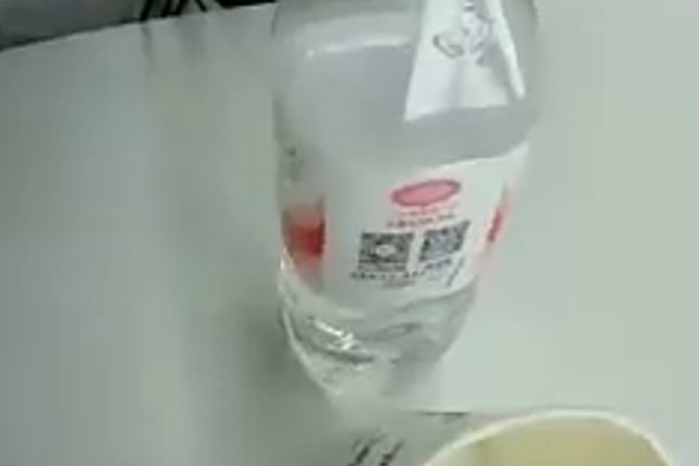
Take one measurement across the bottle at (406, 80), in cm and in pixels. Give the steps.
True size ~ 5.1 cm
Endpoints: (276, 80), (533, 80)
Size in the image = 533 - 276 = 257 px
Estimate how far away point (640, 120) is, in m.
0.301
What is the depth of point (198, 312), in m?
0.223
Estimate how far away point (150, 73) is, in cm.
31.2
